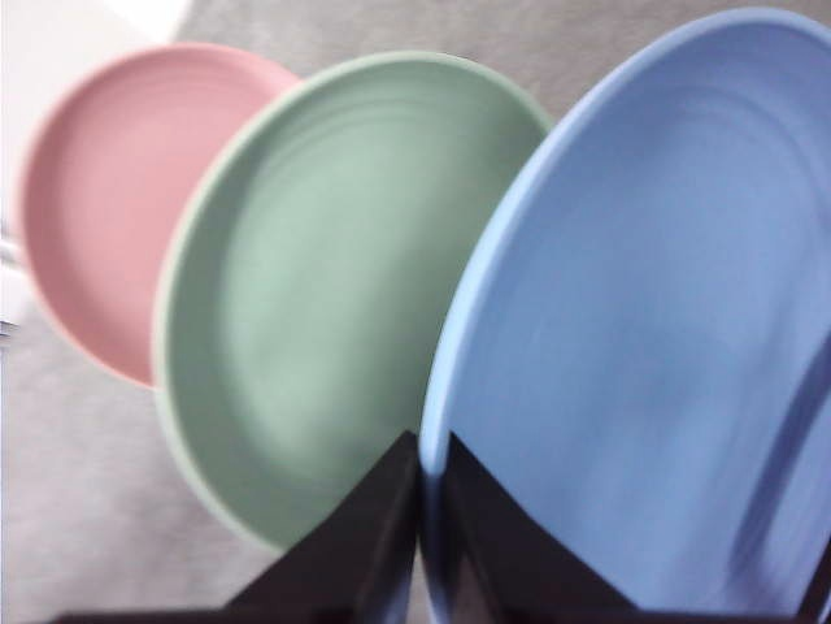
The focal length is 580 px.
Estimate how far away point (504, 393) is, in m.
0.14
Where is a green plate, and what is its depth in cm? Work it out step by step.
Pixel: (327, 234)
Edges: (218, 514), (417, 52)
Apparent size = √((417 - 218)² + (514 - 52)²) = 503 px
True size ≈ 16.9 cm
Distance = focal length · true size / apparent size = 580 · 16.9 / 503 = 19.5 cm
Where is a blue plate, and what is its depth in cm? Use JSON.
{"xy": [632, 363], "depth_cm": 16.3}
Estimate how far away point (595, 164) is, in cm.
13.1
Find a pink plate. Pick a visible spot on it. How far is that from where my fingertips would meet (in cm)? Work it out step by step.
Where the fingertips would meet: pixel (430, 451), depth ≈ 12.3 cm
Pink plate: pixel (120, 156), depth ≈ 32.6 cm
Forward = object depth - fingertip depth = 32.6 - 12.3 = 20.3 cm
Right of the fingertips ≈ -17.0 cm
Down from the fingertips ≈ -11.5 cm
Straight-line distance = √(forward² + right² + down²) = √(20.3² + (-17.0)² + (-11.5)²) = 28.9 cm
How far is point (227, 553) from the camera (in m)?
0.40
